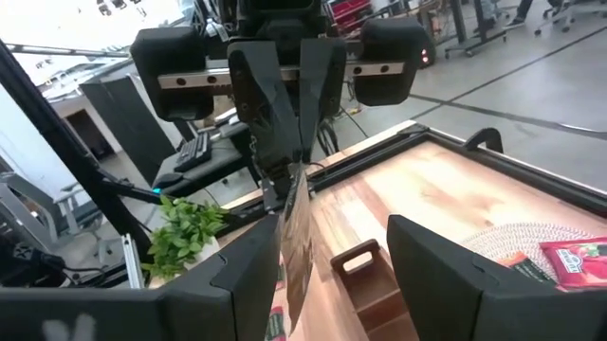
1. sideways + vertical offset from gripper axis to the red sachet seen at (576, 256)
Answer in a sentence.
The gripper should go 28.5 cm to the right and 14.8 cm down.
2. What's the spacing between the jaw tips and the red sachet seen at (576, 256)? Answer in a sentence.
I estimate 37.1 cm.
